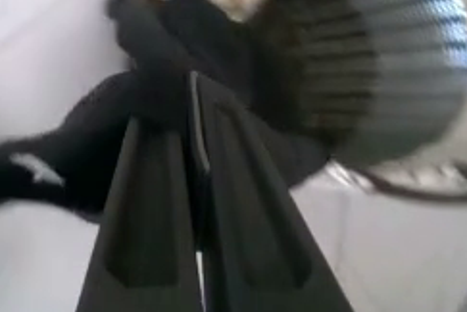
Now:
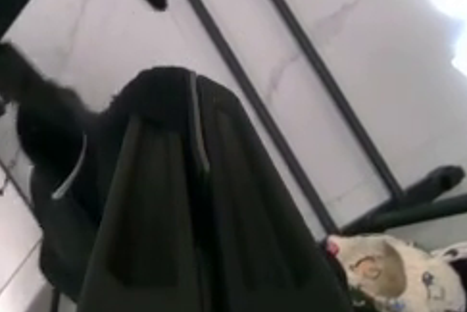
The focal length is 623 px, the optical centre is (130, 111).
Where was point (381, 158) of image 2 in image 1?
out of view
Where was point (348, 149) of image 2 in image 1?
out of view
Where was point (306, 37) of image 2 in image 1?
out of view
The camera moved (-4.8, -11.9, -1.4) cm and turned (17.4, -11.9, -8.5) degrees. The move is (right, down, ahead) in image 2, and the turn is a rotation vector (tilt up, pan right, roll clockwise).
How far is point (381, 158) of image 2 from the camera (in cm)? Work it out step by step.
Same point in image 1: out of view, so can't triangulate
Depth ≈ 104.5 cm
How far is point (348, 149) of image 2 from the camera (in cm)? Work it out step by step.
Same point in image 1: out of view, so can't triangulate
Depth ≈ 104.3 cm
